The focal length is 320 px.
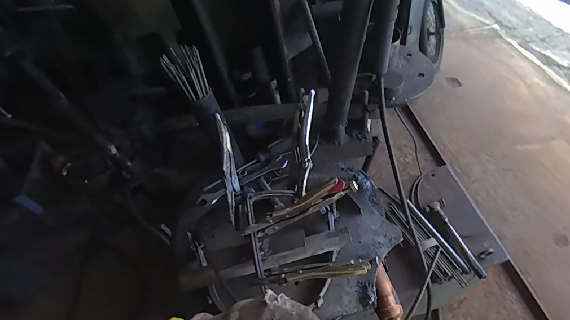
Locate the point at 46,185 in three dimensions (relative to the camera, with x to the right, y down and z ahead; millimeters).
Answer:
(-1189, 132, 1735)

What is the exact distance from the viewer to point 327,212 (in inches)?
22.74

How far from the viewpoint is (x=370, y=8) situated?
0.526 meters

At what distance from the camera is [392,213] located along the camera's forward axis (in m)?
0.913

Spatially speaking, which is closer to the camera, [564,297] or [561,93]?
[564,297]

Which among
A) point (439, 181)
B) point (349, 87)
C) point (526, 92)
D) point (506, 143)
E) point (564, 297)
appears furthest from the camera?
point (526, 92)

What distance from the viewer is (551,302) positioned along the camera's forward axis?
1142mm

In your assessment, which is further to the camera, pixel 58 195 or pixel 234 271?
pixel 58 195

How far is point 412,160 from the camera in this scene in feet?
5.279

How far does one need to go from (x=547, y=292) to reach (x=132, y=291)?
5.287 feet

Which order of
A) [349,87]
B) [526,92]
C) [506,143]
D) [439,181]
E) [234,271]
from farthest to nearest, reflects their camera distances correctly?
[526,92] > [506,143] > [439,181] > [349,87] > [234,271]

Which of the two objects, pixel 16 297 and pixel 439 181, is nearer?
pixel 439 181

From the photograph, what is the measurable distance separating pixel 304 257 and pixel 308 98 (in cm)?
29.2

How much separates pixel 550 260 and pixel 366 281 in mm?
1251

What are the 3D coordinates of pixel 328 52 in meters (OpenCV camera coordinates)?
(0.114, -0.273, 0.806)

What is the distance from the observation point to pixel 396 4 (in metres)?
0.500

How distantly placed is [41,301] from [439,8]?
2354 millimetres

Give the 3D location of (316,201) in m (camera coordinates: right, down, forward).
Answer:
(0.047, 0.061, 0.454)

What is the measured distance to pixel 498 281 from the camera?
3.864ft

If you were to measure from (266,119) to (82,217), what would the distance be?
1467mm

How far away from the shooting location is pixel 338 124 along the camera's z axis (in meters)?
0.725

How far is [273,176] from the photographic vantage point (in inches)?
28.50

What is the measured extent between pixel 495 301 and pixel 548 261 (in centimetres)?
33.4
